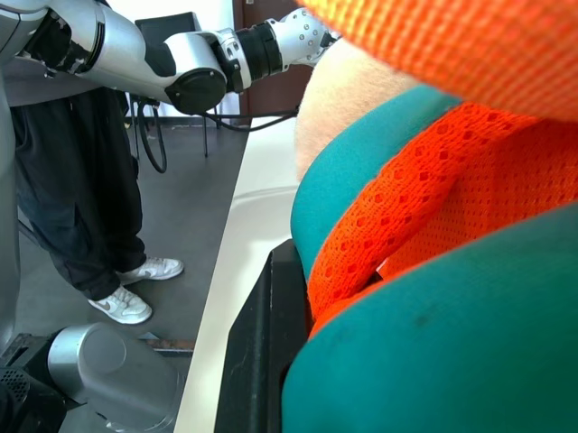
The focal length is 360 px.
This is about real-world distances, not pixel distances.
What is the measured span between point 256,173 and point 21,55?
33.9cm

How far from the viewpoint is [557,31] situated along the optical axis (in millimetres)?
39

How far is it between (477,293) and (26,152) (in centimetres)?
91.8

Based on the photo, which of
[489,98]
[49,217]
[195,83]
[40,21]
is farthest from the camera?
[49,217]

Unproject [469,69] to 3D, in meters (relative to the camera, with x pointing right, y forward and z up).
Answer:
(0.022, 0.043, 0.018)

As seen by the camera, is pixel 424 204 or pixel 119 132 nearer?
pixel 424 204

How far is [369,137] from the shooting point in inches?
2.57

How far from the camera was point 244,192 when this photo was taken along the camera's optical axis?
0.511m

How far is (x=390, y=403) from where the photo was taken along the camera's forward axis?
0.157 ft

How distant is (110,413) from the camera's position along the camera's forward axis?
0.397 meters

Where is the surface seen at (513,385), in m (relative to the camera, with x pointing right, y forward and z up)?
(0.028, 0.043, -0.021)

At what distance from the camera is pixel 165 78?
332 mm

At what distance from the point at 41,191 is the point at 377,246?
37.35 inches

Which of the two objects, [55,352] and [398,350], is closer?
[398,350]

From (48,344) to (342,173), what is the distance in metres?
0.413

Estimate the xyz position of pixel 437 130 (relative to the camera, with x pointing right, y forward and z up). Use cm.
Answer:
(2.4, 5.5, 1.3)

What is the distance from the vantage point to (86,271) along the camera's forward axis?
97.2cm

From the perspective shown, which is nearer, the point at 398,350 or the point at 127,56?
the point at 398,350

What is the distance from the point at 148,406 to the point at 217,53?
405mm

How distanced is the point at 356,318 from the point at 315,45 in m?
0.379

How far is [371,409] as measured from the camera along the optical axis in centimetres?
4.8

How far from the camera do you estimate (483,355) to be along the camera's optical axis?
0.045 metres

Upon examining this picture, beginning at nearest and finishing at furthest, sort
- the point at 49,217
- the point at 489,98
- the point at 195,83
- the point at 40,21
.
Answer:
the point at 489,98, the point at 40,21, the point at 195,83, the point at 49,217
